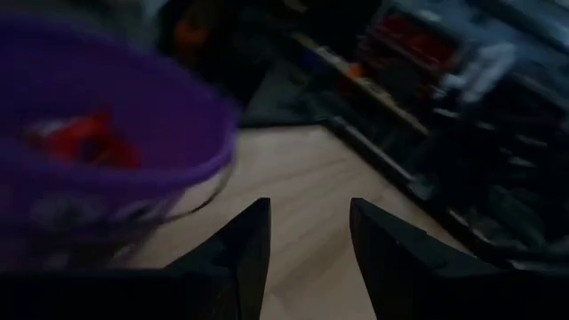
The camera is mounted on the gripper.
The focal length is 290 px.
my fingertips and the purple bucket at (169,129), less than 0.4 meters apart? Write 1 for yes and 0 for no. 1
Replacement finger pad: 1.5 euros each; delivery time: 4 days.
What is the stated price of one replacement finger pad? 1.5 euros
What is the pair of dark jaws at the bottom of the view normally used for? Grasping and holding objects
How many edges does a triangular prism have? Nine edges
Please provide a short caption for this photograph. A robot's gripper is held over a pale surface beside a purple container in a dim, cluttered room.
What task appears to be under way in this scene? The task is unclear, as the gripper is open and is not visibly holding anything.
